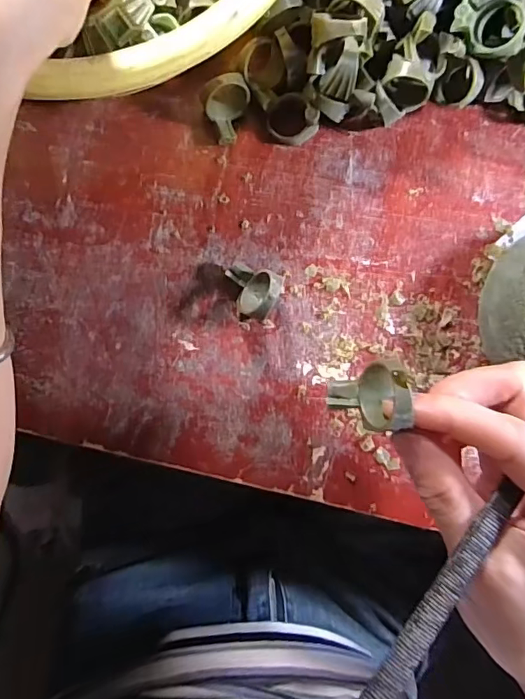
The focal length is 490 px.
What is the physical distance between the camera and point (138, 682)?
331 mm

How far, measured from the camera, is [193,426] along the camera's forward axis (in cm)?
26.0

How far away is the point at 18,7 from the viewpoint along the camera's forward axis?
0.122 metres

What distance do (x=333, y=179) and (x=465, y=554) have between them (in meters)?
0.191

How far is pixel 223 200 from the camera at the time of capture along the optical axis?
0.261 metres

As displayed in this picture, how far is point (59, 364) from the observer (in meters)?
0.254

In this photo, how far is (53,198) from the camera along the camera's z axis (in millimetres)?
254

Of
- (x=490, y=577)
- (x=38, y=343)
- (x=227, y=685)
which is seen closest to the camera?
(x=490, y=577)

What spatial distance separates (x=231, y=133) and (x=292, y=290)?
9.1 centimetres

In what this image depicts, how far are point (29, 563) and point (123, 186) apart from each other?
2.687ft

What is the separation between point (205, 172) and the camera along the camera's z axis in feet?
0.853

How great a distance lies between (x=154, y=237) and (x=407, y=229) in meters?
0.140

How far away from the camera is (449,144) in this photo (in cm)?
27.2

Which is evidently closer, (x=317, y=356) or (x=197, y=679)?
(x=317, y=356)

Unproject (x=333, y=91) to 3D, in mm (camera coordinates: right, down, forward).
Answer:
(35, -128, 231)

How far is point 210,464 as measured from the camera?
261 mm

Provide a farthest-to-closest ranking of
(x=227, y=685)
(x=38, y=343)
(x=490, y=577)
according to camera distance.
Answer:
(x=227, y=685) > (x=38, y=343) > (x=490, y=577)

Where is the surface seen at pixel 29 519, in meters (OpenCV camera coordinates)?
(-0.401, 0.286, 0.877)

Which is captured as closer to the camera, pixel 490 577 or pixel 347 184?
pixel 490 577

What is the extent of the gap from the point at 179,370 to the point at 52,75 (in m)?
0.146

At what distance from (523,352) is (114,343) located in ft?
0.677

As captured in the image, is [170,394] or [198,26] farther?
[170,394]

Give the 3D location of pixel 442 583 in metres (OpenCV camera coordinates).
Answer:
(0.059, 0.076, 0.172)
